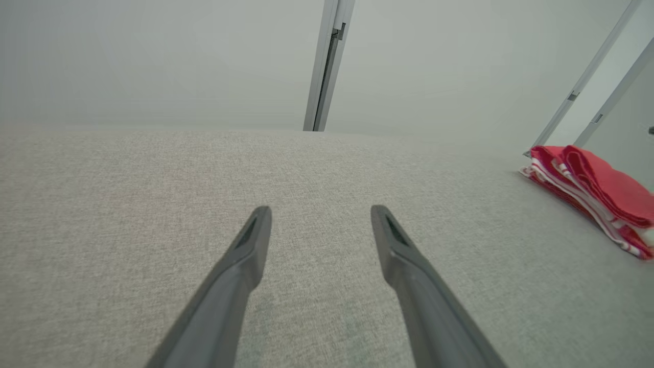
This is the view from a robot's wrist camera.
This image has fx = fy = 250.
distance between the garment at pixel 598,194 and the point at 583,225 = 4.3 centimetres
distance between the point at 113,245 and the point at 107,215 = 2.9 centimetres
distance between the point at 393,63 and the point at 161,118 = 53.8 centimetres
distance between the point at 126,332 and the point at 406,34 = 69.0 centimetres
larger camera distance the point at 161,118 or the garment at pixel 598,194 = the point at 161,118
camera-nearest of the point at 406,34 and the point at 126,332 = the point at 126,332
